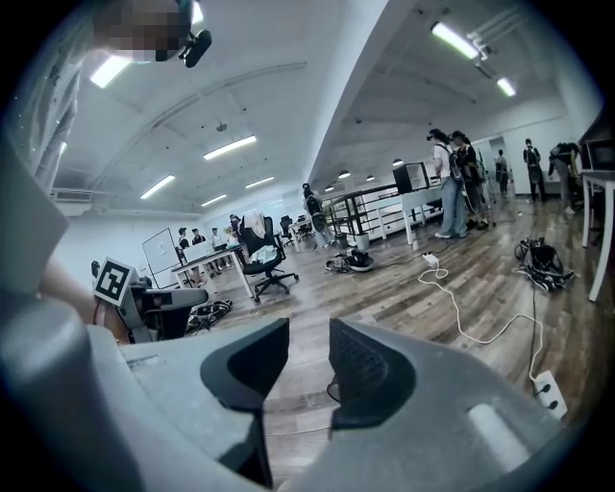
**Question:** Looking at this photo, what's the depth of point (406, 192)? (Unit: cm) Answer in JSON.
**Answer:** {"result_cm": 216.9}

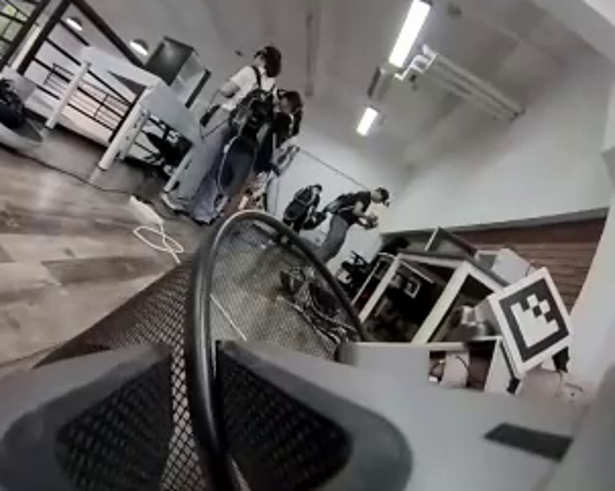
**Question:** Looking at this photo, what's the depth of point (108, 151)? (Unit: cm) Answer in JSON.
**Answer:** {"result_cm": 168.2}

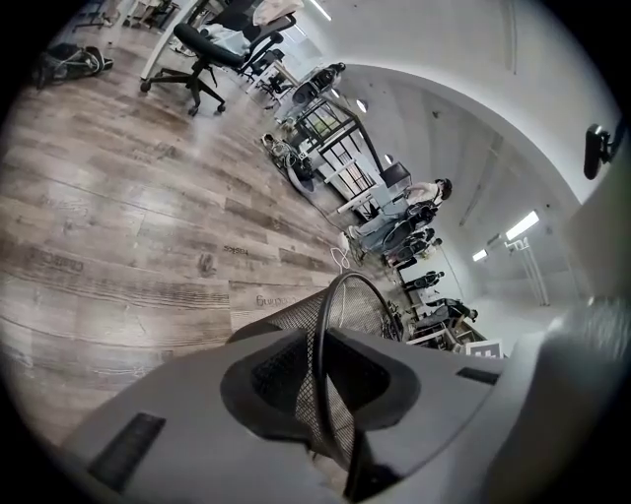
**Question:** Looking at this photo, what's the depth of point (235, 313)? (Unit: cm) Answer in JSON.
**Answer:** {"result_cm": 43.3}

